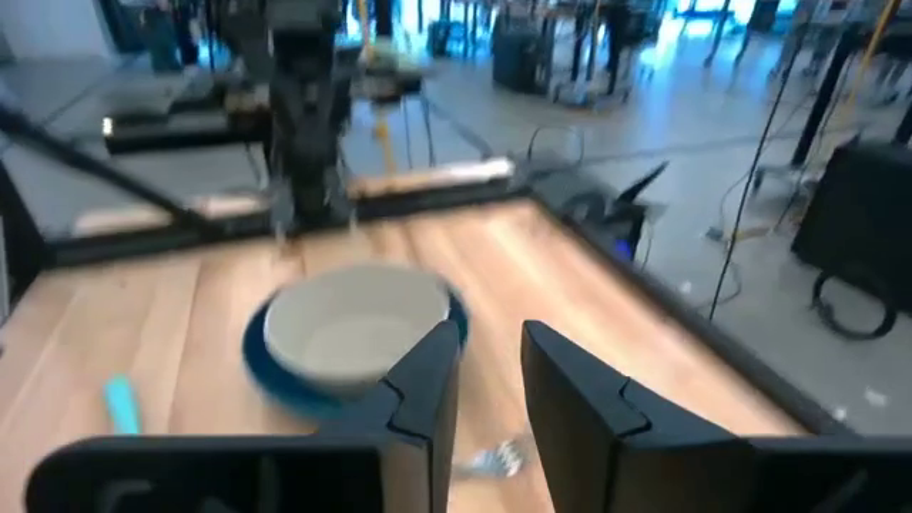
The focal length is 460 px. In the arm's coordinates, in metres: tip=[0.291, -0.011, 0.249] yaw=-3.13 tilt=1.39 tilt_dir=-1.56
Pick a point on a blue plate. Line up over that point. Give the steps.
Blue plate: pixel (292, 392)
Where the gripper would land: below the picture
Gap right in the picture ≈ -0.149 m
Gap up in the picture ≈ 0.199 m
Picture right, in the arm's axes = (cos(yaw), sin(yaw)) = (cos(-3.13), sin(-3.13)) = (-1.000, -0.012)
Picture up, in the arm's axes = (-sin(yaw), cos(yaw)) = (0.012, -1.000)
Move = gap right * picture right + gap up * picture up = -0.149 * (-1.000, -0.012) + 0.199 * (0.012, -1.000) = (0.151, -0.197) m
Goal = tip + move = (0.291, -0.011) + (0.151, -0.197) = (0.442, -0.208) m
Distance to move = sqrt(0.151^2 + (-0.197)^2) = 0.248 m
Lined up before the move (within 0.02 m)? 0.248 >= 0.02, so no
